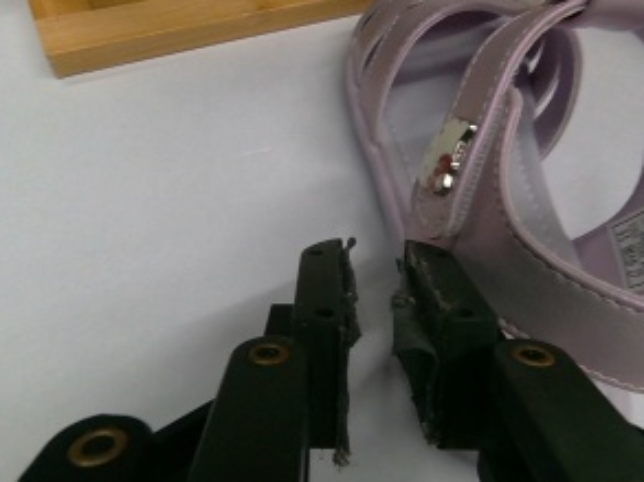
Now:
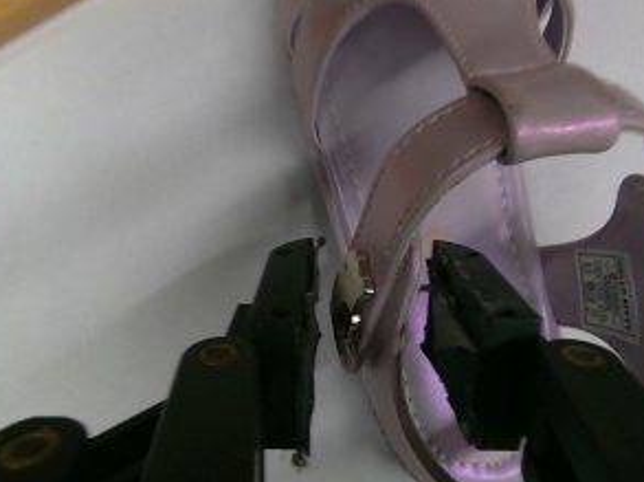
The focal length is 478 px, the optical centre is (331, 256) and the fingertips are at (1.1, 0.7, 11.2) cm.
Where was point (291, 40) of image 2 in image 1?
[363, 69]
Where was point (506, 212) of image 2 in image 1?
[537, 207]
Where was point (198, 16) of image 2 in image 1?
[280, 69]
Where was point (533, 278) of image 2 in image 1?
[572, 263]
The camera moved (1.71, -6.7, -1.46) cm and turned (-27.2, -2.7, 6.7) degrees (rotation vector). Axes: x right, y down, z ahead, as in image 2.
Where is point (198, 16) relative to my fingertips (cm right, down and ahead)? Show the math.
Match in image 1: (280, 69)
Lens distortion: small
Without the rotation = (280, 69) rotated by (27.2, 2.7, -6.7) degrees = (241, -271)
Shift in y = -271 - 16 = -287 px
Pixels from centre = -271 - 256 = -527 px
Depth = (focal length * move down - pixels from centre * move ahead) / shift = (478 * (-6.7) - (-527) * (-1.46)) / (-287) = (-3202.6 - 769.42) / (-287) = -3972.02 / (-287) = 13.8 cm
Right of the camera = (x - centre x) * depth / focal length = (198 - 331) * 13.8 / 478 = -3.8 cm
Down from the camera = (y - centre y) * depth / focal length = (16 - 256) * 13.8 / 478 = -6.9 cm
From the fingertips = (right, down, depth) - fingertips = (-3.8, -6.9, 13.8) - (1.1, 0.7, 11.2) = (-4.9, -7.6, 2.6) cm
Between the fingers? no
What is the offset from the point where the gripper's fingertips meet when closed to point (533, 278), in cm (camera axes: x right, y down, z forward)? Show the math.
Match in image 1: (572, 263)
Lens distortion: small
Without the rotation = (572, 263) rotated by (27.2, 2.7, -6.7) degrees = (621, -21)
Shift in y = -21 - 278 = -299 px
Pixels from centre = -21 - 256 = -277 px
Depth = (focal length * move down - pixels from centre * move ahead) / shift = (478 * (-6.7) - (-277) * (-1.46)) / (-299) = (-3202.6 - 404.42) / (-299) = -3607.02 / (-299) = 12.1 cm
Right of the camera = (x - centre x) * depth / focal length = (533 - 331) * 12.1 / 478 = 5.1 cm
Down from the camera = (y - centre y) * depth / focal length = (278 - 256) * 12.1 / 478 = 0.6 cm
From the fingertips = (right, down, depth) - fingertips = (5.1, 0.6, 12.1) - (1.1, 0.7, 11.2) = (4.0, -0.1, 0.9) cm
Between the fingers? maybe
